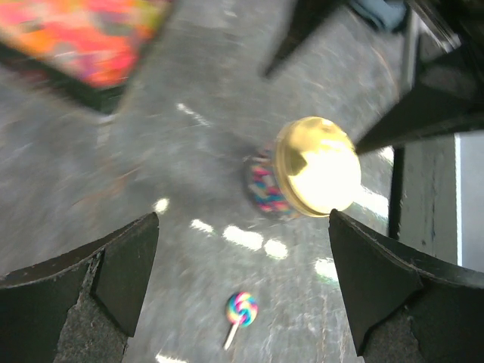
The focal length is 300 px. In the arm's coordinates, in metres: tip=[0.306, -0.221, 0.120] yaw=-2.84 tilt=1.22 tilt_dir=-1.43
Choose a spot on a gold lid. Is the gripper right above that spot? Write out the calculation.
Gold lid: at (316, 162)
Spot straight below the gripper: (190, 242)
Error right in the picture: about 0.083 m
Error up in the picture: about 0.059 m
Picture right, in the arm's axes = (cos(yaw), sin(yaw)) = (cos(-2.84), sin(-2.84)) = (-0.955, -0.297)
Picture up, in the arm's axes = (-sin(yaw), cos(yaw)) = (0.297, -0.955)
Move = error right * picture right + error up * picture up = 0.083 * (-0.955, -0.297) + 0.059 * (0.297, -0.955) = (-0.062, -0.081) m
New position = tip + move = (0.306, -0.221) + (-0.062, -0.081) = (0.244, -0.302) m
Length of the move = sqrt((-0.062)^2 + (-0.081)^2) = 0.102 m
Lined up (within 0.02 m)? 0.102 >= 0.02, so no
